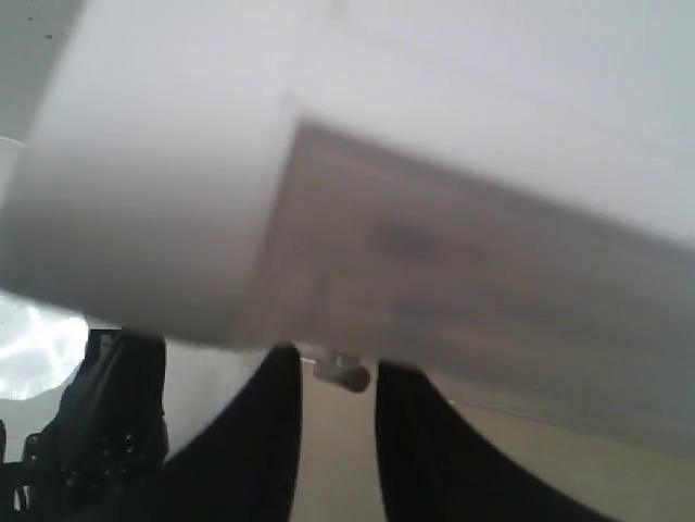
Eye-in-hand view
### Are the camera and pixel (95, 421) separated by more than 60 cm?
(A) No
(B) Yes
A

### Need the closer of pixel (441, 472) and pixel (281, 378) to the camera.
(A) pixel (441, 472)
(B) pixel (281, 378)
A

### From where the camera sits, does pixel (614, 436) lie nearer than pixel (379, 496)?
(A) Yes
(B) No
A

